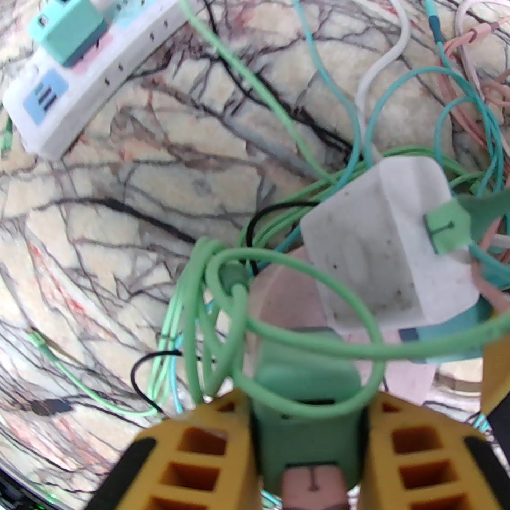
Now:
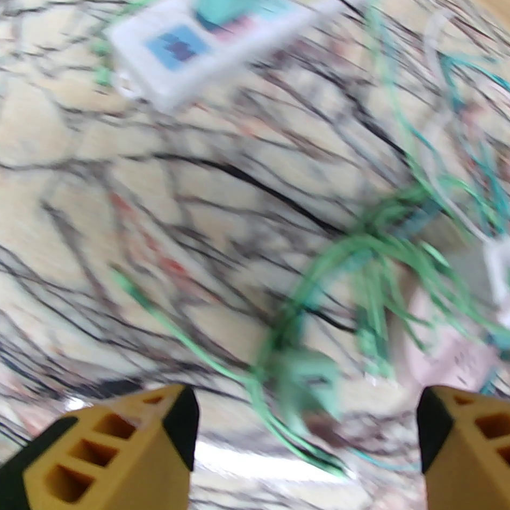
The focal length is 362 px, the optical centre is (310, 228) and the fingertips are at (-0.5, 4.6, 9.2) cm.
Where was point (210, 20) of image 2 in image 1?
[58, 60]
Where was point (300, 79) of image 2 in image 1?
[183, 74]
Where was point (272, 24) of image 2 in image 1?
[127, 30]
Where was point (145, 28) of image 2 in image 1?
[23, 86]
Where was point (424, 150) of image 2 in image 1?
[355, 117]
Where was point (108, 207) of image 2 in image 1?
[28, 257]
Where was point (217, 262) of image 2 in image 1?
[106, 300]
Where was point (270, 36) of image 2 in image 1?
[126, 45]
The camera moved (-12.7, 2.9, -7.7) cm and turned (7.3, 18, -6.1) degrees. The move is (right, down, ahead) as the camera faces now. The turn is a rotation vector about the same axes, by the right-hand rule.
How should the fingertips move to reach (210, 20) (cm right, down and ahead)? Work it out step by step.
Match in image 1: (58, 60)
Lens distortion: too large to triangulate
Estimated depth ~ 19.5 cm
Right of the camera ~ -6.4 cm
Down from the camera ~ -13.4 cm
Offset = (right, down, depth) - fingertips = (-6.4, -13.4, 19.5) - (-0.5, 4.6, 9.2) = (-5.9, -18.0, 10.3) cm
If I closed now, would that point be between the fingertips? no
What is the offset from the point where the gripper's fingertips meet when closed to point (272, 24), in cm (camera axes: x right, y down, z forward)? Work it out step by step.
Match in image 1: (127, 30)
Lens distortion: too large to triangulate
Estimated depth ~ 22.9 cm
Right of the camera ~ -2.8 cm
Down from the camera ~ -14.8 cm
Offset = (right, down, depth) - fingertips = (-2.8, -14.8, 22.9) - (-0.5, 4.6, 9.2) = (-2.3, -19.4, 13.7) cm
If I closed now, would that point be between the fingertips? no
